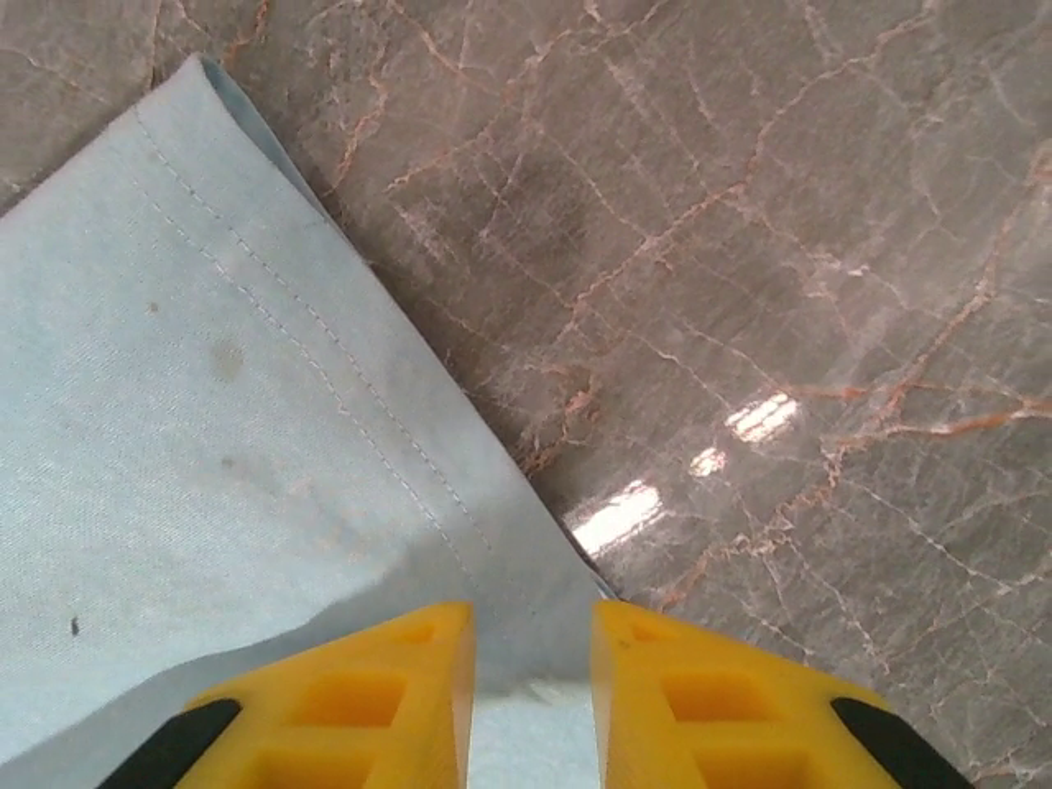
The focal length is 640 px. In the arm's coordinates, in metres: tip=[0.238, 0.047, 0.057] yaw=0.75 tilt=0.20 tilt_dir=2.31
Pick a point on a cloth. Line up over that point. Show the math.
Cloth: pixel (250, 472)
Going straight down, the gripper lands at: (534, 499)
Offset right in the image ≈ -0.059 m
Offset up in the image ≈ 0.007 m
Image right, in the arm's axes = (cos(yaw), sin(yaw)) = (cos(0.75), sin(0.75)) = (0.732, 0.682)
Image up, in the arm's axes = (-sin(yaw), cos(yaw)) = (-0.682, 0.732)
Move = offset right × image right + offset up × image up = -0.059 × (0.732, 0.682) + 0.007 × (-0.682, 0.732) = (-0.048, -0.035) m
New position = tip + move = (0.238, 0.047) + (-0.048, -0.035) = (0.190, 0.012) m
Distance to move = √((-0.048)² + (-0.035)²) = 0.059 m
Lined up to begin with (within 0.02 m)? 0.059 ≥ 0.02, so no
